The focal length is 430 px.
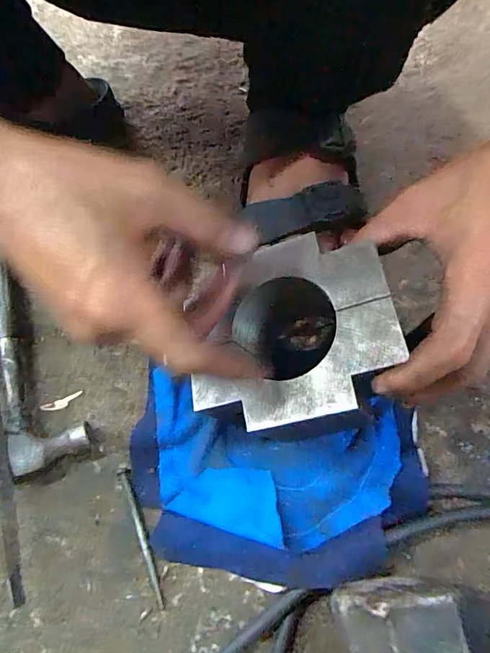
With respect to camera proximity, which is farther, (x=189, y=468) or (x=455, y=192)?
(x=189, y=468)

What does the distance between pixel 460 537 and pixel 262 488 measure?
131 millimetres

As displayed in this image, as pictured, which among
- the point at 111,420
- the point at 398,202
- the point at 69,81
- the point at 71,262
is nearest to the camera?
the point at 71,262

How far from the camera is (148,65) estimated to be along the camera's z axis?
552mm

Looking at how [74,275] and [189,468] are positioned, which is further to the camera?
[189,468]

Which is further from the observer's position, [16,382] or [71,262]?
[16,382]

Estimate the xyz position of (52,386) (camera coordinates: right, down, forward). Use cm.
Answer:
(-15.6, 4.9, 34.8)

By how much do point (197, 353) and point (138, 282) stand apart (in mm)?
41

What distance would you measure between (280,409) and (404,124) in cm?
38.4

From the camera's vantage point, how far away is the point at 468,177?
0.738 ft

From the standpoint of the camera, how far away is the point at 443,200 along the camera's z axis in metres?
0.23

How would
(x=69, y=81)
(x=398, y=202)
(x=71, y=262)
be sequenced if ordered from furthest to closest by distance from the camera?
(x=69, y=81) > (x=398, y=202) > (x=71, y=262)

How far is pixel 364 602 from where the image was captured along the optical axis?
0.696ft

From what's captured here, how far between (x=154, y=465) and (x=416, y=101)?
46.5 cm

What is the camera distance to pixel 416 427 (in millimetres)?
313

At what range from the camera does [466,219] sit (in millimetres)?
219

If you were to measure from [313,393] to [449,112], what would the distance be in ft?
1.31

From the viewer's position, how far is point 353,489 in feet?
0.95

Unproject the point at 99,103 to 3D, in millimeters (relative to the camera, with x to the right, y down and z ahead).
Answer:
(-154, -237, 458)

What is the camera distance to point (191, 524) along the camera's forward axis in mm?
292

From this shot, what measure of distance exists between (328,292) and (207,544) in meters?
0.18

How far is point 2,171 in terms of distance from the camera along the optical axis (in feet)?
0.59

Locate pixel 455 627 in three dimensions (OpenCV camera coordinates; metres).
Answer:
(0.098, 0.140, 0.201)
